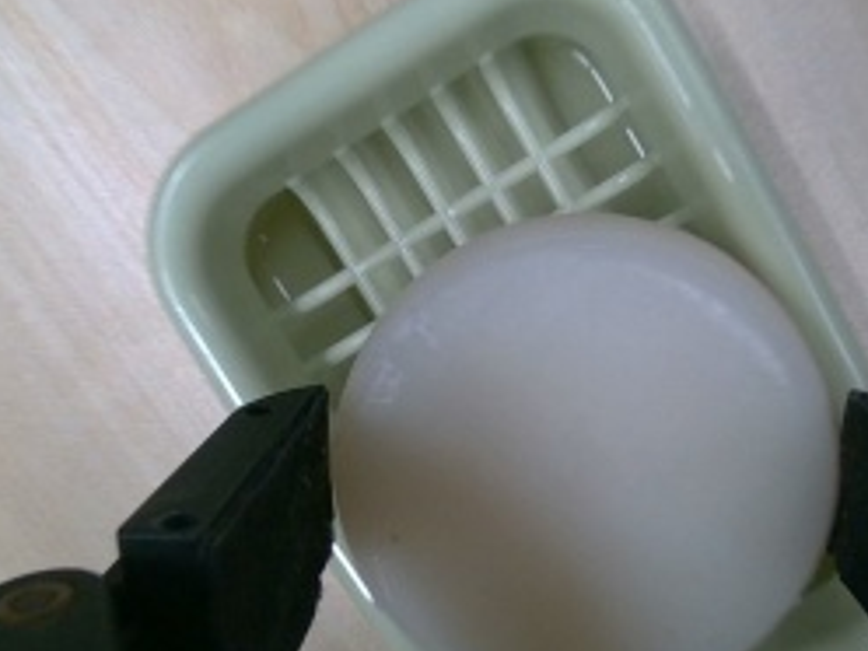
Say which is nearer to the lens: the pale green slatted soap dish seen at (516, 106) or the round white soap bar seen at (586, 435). round white soap bar
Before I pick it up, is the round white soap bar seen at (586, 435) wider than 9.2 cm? no
